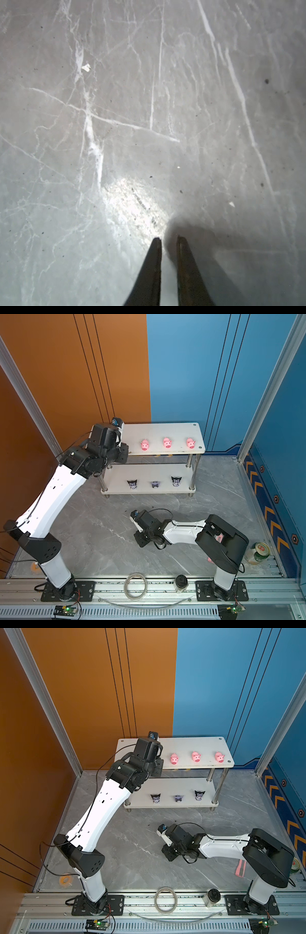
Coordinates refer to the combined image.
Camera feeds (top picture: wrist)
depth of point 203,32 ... 0.106 m.
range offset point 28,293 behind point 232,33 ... 0.039 m.
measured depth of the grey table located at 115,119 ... 0.124 m.
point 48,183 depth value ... 0.140 m.
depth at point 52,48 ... 0.149 m.
